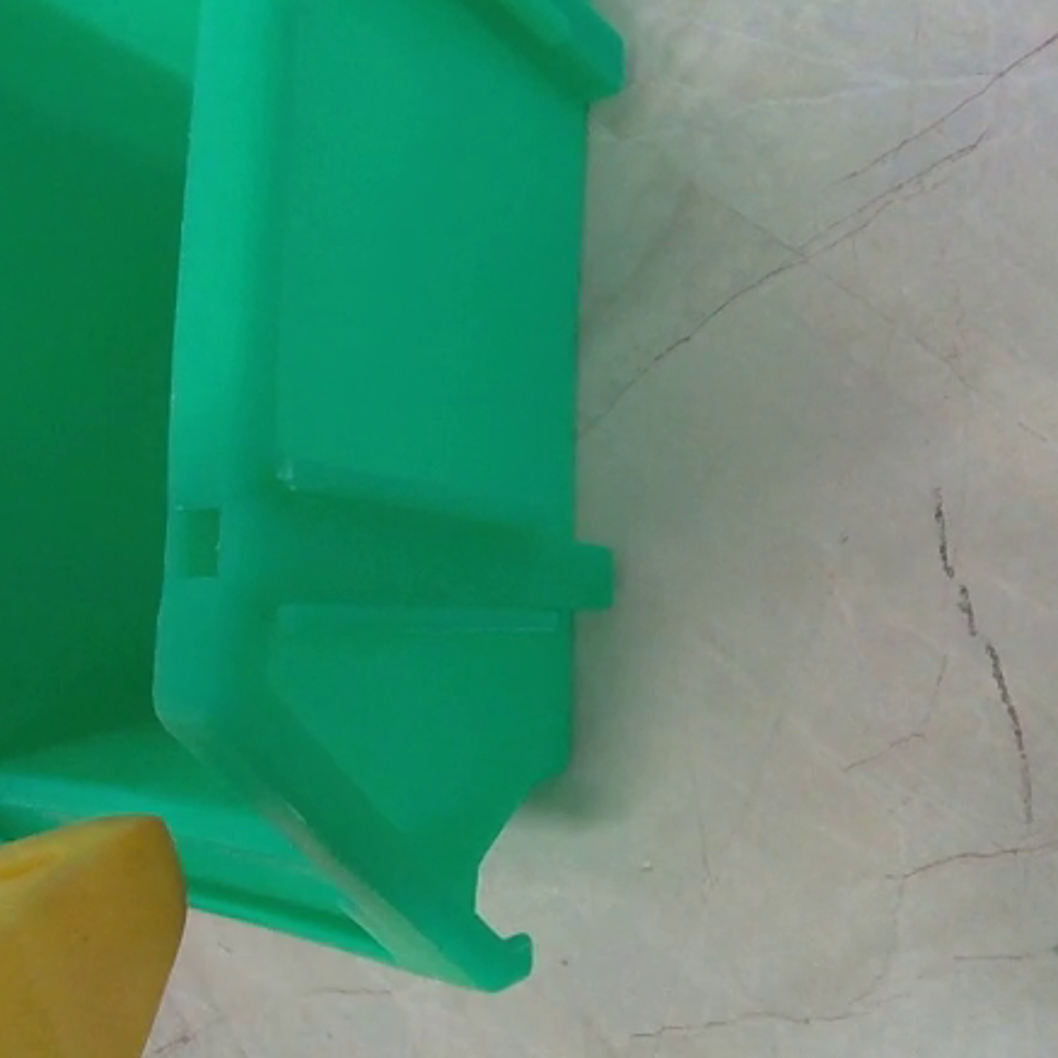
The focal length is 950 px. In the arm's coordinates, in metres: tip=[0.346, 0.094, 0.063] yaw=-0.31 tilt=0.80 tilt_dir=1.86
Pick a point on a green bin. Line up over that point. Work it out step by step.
Green bin: pixel (235, 568)
Spot straight below the gripper: (825, 801)
Gap right in the image ≈ -0.028 m
Gap up in the image ≈ 0.028 m
Image right, in the arm's axes = (cos(yaw), sin(yaw)) = (cos(-0.31), sin(-0.31)) = (0.952, -0.305)
Image up, in the arm's axes = (-sin(yaw), cos(yaw)) = (0.305, 0.952)
Move = gap right × image right + gap up × image up = -0.028 × (0.952, -0.305) + 0.028 × (0.305, 0.952) = (-0.018, 0.035) m
New position = tip + move = (0.346, 0.094) + (-0.018, 0.035) = (0.328, 0.129) m
Distance to move = √((-0.018)² + 0.035²) = 0.039 m
Lined up to begin with (within 0.02 m)? 0.039 ≥ 0.02, so no
